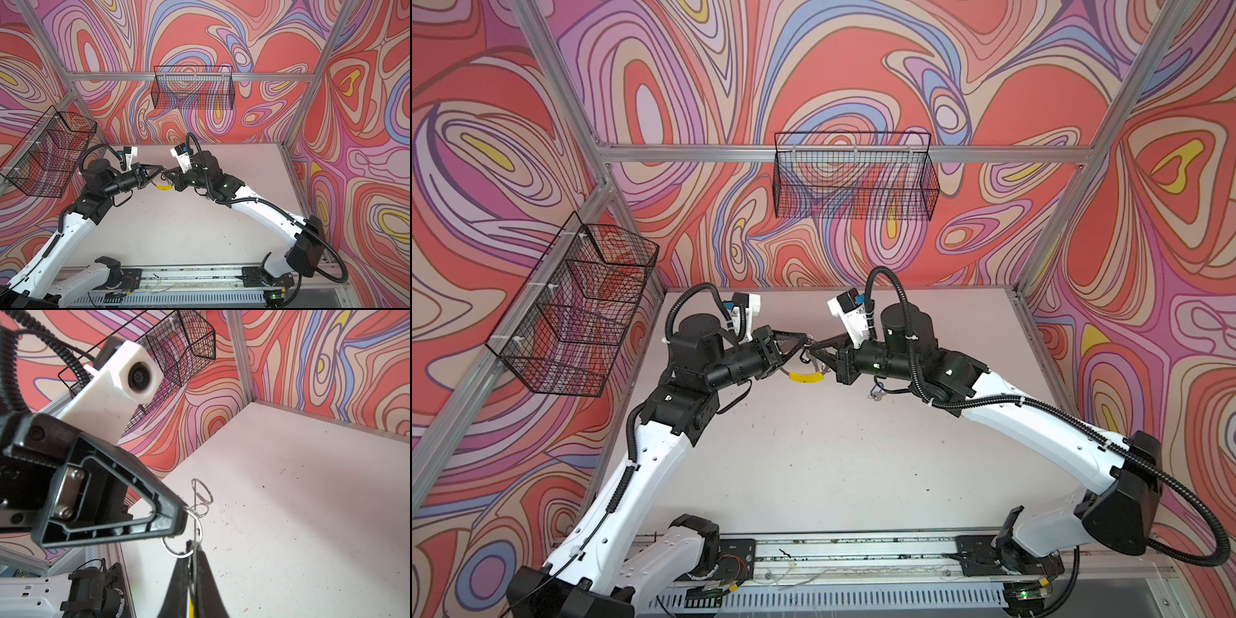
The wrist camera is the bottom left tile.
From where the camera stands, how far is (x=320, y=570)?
1.113 ft

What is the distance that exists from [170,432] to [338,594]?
0.59 meters

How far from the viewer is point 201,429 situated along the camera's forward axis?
72.9cm

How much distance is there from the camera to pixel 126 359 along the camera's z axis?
118 millimetres

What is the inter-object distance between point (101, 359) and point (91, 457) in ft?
0.24

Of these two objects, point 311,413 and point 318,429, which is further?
point 311,413

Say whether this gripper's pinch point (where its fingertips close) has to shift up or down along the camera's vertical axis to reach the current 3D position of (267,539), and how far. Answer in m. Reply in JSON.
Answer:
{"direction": "down", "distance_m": 0.108}

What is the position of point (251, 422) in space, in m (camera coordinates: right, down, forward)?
(0.171, -0.146, 0.671)

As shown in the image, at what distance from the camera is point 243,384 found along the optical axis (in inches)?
29.22

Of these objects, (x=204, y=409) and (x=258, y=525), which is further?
(x=204, y=409)

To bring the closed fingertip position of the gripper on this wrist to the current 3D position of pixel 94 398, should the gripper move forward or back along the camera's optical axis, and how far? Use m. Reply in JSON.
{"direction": "forward", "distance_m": 0.019}

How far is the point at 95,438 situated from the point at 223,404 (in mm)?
692

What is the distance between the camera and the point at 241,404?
0.80 m

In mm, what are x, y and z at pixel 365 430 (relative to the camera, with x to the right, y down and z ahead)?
(417, -84, 496)

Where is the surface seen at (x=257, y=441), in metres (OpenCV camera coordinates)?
(0.173, -0.070, 0.599)

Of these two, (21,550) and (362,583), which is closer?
(362,583)

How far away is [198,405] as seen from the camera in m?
0.68

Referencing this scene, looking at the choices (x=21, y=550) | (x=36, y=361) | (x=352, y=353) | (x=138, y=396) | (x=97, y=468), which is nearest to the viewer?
(x=97, y=468)

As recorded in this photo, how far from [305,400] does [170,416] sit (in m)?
0.47

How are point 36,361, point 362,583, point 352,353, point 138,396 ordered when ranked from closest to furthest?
point 138,396 → point 362,583 → point 36,361 → point 352,353

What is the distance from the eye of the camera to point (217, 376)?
67.3cm

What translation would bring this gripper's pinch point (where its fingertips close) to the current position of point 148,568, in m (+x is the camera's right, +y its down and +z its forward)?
(-0.144, 0.213, 0.355)

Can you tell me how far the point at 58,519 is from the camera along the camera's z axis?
3.56 inches

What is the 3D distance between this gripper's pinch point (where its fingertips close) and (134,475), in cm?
5.3

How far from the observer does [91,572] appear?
35.0 cm

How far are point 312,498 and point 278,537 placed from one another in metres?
0.12

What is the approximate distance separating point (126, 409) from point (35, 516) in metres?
0.09
